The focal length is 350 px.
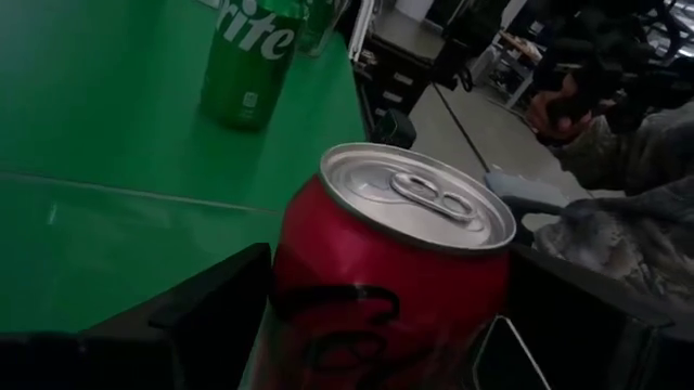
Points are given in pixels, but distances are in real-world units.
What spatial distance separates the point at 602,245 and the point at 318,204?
646 millimetres

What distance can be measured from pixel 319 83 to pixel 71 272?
37.4cm

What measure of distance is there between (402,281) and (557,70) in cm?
50.1

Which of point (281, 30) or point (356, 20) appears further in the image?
point (356, 20)

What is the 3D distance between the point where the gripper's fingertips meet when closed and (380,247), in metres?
0.031

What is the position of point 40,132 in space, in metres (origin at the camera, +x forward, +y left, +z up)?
(0.221, 0.197, 0.042)

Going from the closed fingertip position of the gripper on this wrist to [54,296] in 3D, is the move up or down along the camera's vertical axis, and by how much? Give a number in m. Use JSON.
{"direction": "down", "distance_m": 0.027}

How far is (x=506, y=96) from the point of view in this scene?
12.777 feet

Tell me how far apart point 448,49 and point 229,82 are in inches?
25.61

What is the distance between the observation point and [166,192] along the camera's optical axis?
23.5 cm

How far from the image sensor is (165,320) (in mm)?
61

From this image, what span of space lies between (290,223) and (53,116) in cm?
24.1

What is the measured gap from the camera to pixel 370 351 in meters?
0.083

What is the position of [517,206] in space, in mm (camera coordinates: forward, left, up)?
(899, -433, -20)

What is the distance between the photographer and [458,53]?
795 mm

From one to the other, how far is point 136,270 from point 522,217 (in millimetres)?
932

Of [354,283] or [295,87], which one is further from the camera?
[295,87]

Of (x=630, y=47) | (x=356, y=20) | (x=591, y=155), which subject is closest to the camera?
(x=630, y=47)

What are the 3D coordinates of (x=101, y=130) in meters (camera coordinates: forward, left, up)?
(0.246, 0.175, 0.048)

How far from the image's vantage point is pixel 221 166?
0.277 m

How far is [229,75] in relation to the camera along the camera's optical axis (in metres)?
0.283

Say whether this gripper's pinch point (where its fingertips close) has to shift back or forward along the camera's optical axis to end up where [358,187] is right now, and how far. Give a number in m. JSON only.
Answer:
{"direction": "back", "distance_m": 0.020}

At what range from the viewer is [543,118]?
50.3 centimetres

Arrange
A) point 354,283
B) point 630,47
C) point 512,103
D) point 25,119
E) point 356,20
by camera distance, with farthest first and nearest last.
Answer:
point 512,103
point 356,20
point 630,47
point 25,119
point 354,283

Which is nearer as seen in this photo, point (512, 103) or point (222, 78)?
point (222, 78)

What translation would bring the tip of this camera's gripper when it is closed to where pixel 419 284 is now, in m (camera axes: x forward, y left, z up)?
(-0.030, -0.006, 0.000)

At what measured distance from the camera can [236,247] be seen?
0.756ft
